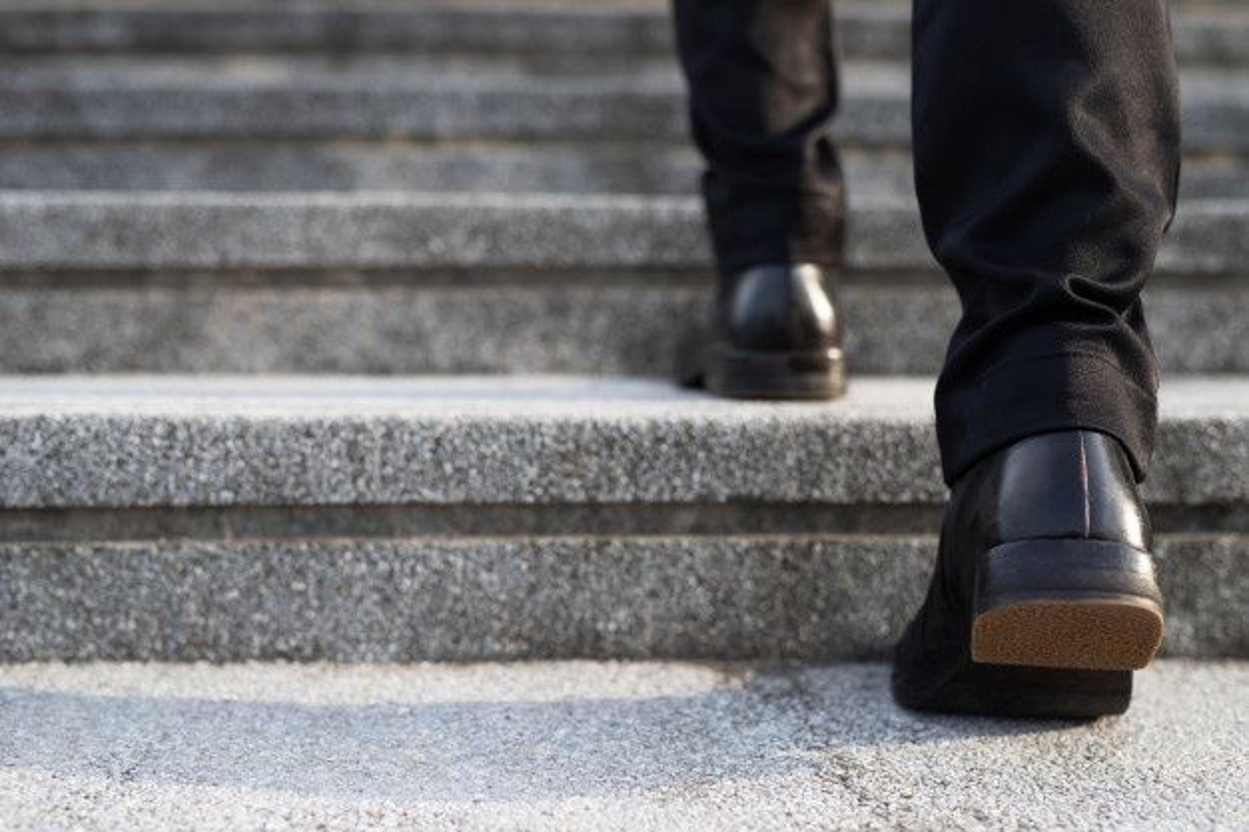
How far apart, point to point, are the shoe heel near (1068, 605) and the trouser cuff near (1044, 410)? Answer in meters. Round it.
0.08
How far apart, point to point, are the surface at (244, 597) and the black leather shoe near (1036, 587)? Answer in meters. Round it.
0.41
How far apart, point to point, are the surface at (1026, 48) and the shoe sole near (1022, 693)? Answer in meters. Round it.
0.30
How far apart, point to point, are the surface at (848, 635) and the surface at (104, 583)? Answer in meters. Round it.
0.38
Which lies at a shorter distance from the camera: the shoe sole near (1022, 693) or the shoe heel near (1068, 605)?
shoe heel
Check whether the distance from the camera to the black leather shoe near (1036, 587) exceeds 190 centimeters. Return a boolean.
False
